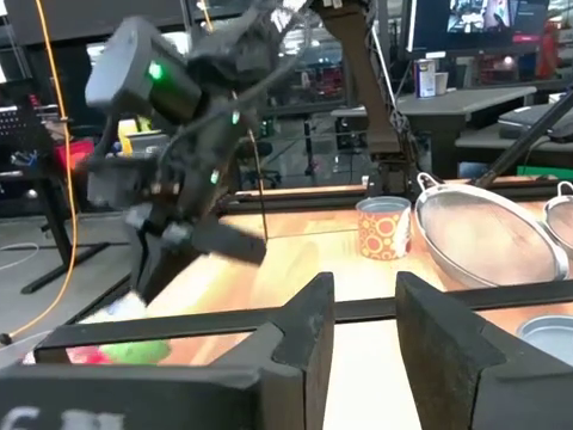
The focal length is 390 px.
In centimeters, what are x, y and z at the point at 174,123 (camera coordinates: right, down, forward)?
(-9.4, -7.8, 34.2)

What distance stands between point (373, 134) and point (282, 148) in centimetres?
293.1

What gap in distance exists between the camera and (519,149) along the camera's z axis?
0.64 metres

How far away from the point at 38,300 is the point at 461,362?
2.75 m

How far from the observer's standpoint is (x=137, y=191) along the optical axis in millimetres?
322

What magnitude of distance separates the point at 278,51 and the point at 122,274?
7.882 ft

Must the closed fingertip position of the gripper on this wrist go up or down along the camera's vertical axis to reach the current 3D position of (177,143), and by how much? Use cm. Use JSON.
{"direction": "up", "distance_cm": 7.9}

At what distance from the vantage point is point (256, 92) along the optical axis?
37.2 cm

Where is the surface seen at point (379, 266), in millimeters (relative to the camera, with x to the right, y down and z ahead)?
(109, 61, 444)

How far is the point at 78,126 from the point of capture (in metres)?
3.64

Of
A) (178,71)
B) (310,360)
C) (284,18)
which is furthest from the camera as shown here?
(284,18)

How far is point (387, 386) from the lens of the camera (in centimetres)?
26.1

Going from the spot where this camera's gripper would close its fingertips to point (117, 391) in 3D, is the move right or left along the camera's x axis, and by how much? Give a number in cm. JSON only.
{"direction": "left", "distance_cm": 3.7}

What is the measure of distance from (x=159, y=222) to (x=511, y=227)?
0.42 meters

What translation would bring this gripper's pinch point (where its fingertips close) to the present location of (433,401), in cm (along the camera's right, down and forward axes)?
(0.8, 1.7, -3.4)

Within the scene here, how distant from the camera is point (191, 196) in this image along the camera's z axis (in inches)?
13.63

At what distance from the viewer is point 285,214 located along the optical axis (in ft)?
2.54

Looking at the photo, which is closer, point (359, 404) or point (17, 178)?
point (359, 404)

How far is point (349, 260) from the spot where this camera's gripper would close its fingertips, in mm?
374

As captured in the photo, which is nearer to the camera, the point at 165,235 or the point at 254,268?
the point at 165,235

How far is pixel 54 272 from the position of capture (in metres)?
2.64

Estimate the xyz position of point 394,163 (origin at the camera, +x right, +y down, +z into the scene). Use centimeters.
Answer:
(20.3, -9.7, 70.9)

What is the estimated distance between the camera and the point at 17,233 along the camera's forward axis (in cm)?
360.7

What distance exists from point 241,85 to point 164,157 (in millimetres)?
102

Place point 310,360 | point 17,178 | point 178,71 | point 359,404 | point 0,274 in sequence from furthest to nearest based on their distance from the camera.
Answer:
1. point 0,274
2. point 17,178
3. point 178,71
4. point 359,404
5. point 310,360

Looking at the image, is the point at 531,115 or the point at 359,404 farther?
the point at 531,115
